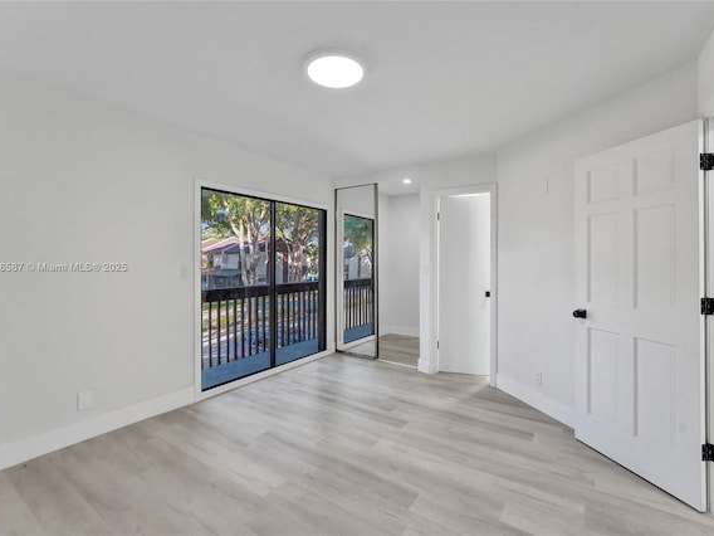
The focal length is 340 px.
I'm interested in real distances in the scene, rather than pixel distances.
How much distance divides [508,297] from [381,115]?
7.03 ft

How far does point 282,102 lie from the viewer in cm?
249

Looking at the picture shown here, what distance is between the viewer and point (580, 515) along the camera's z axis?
66.2 inches

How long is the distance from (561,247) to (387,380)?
2.18m

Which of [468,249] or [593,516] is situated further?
[468,249]

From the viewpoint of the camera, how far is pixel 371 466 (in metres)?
2.13

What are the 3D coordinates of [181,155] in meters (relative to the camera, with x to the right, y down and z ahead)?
(-1.57, -1.01, 3.07)

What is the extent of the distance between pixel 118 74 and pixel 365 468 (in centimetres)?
291

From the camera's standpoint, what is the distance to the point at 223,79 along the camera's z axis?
86.0 inches

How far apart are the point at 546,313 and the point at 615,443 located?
3.49ft

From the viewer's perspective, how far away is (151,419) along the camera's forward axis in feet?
9.27

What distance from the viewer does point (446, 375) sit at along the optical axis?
3863 millimetres

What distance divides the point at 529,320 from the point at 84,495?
11.2 feet

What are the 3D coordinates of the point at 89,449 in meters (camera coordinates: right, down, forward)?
(-1.83, 1.25, 2.38)

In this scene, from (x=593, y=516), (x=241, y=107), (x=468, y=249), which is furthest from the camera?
(x=468, y=249)

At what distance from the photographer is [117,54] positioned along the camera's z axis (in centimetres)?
194

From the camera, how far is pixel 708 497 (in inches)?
66.8

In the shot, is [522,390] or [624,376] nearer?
[624,376]

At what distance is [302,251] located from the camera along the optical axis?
14.7 ft

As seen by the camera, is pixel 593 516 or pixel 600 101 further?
pixel 600 101

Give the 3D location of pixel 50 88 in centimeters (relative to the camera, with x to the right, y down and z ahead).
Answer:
(-207, -122, 236)

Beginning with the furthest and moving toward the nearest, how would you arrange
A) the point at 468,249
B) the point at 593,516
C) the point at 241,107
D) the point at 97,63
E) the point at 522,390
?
the point at 468,249, the point at 522,390, the point at 241,107, the point at 97,63, the point at 593,516

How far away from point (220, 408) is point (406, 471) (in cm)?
180
